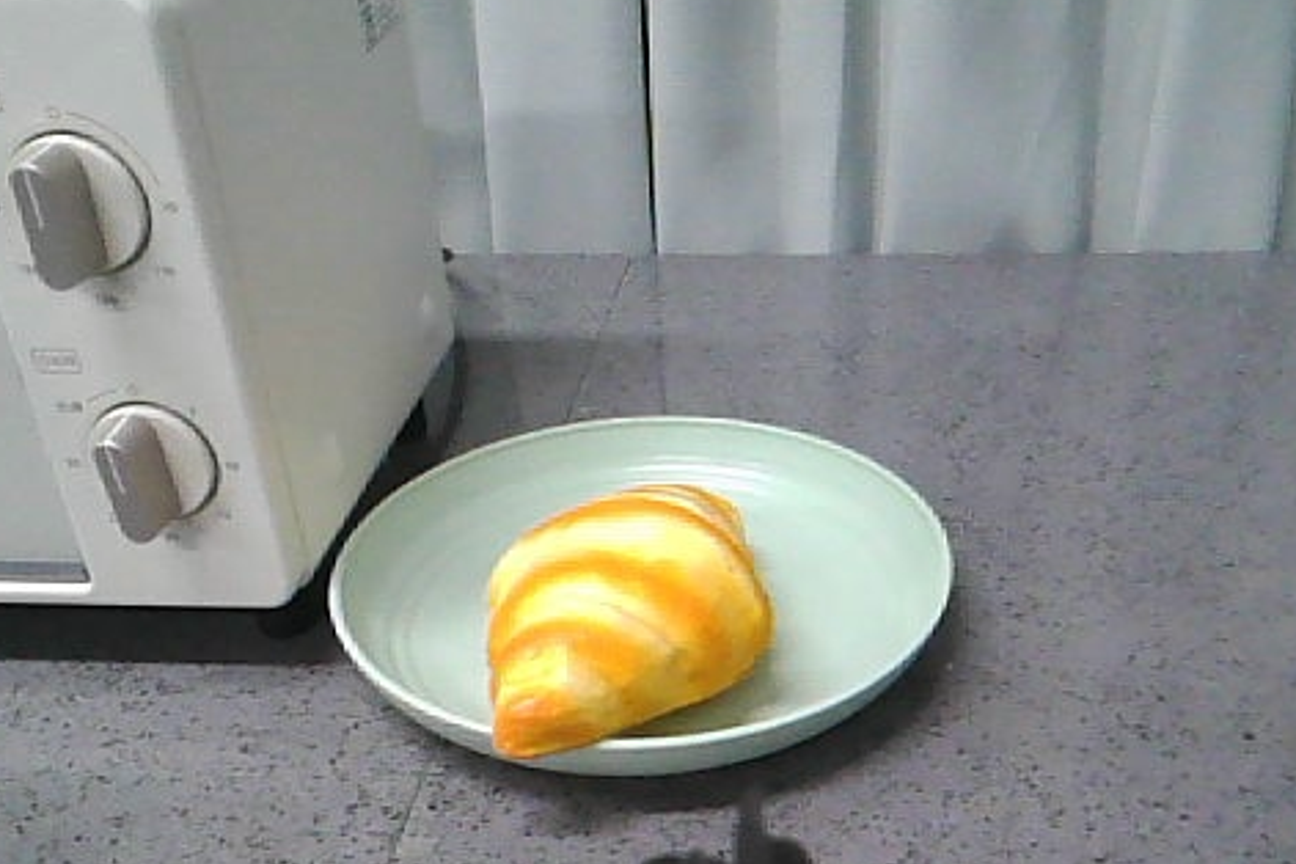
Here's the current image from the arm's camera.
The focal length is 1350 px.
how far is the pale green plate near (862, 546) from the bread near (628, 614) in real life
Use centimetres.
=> 13.0
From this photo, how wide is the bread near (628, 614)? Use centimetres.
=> 8.0
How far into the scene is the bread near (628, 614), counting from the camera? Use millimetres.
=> 357
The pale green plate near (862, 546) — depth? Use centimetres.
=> 46.1
